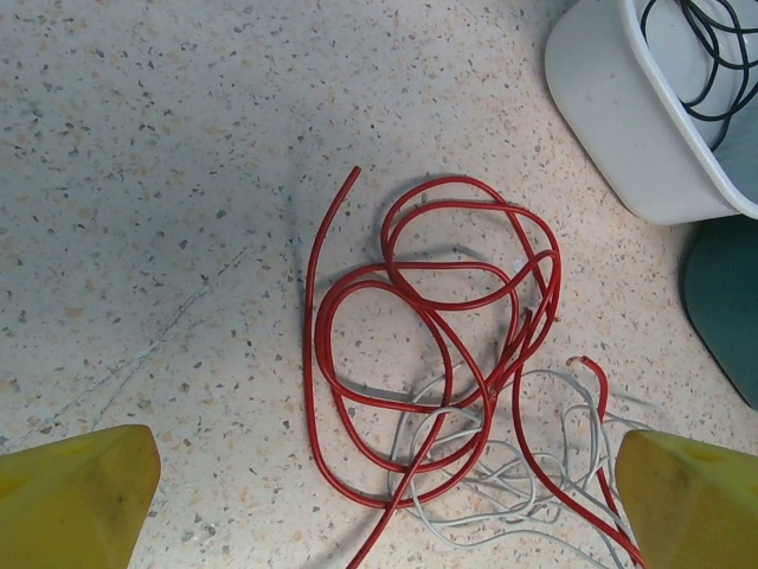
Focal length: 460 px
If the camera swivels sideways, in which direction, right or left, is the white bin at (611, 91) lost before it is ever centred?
left

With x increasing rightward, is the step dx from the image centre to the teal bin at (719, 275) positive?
yes

